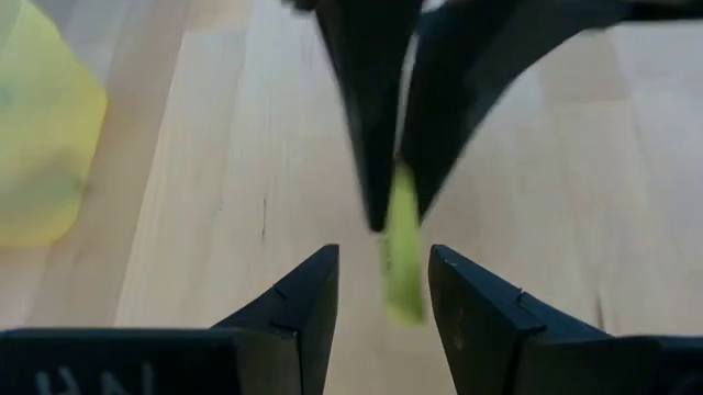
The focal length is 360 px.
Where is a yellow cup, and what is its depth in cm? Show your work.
Position in the image: (52, 94)
Endpoints: (53, 24), (53, 240)
Span in pixels = 240 - 24 = 216 px
Physical span: about 12.2 cm
Depth = focal length * physical span / span in pixels = 360 * 12.2 / 216 = 20.3 cm
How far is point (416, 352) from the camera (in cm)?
16.9
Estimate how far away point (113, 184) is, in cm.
21.7
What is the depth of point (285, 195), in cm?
20.4
